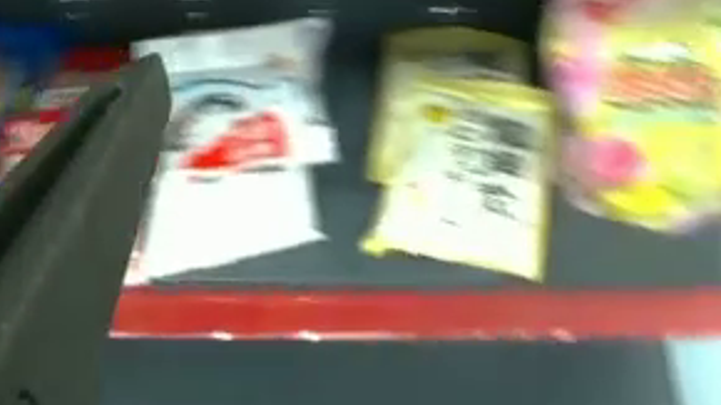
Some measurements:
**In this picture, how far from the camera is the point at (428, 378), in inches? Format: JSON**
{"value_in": 41.2}

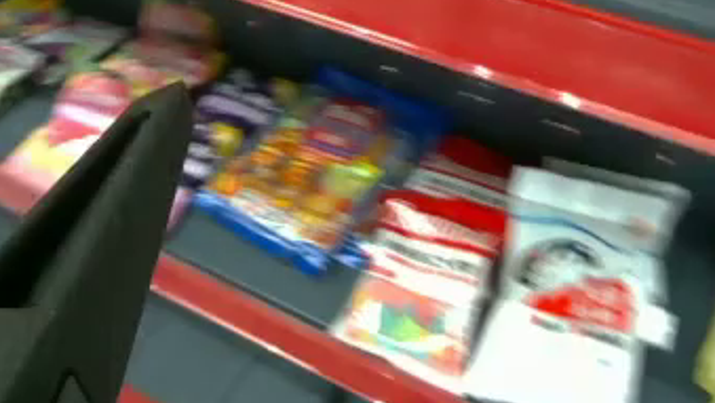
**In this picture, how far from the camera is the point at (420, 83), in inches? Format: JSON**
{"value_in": 30.7}

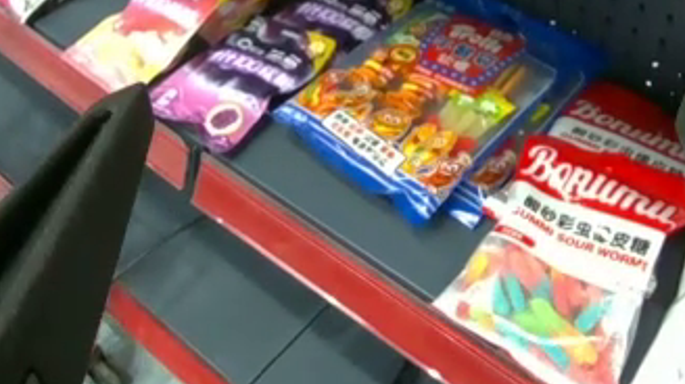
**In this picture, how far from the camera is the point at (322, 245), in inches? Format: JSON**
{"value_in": 20.5}

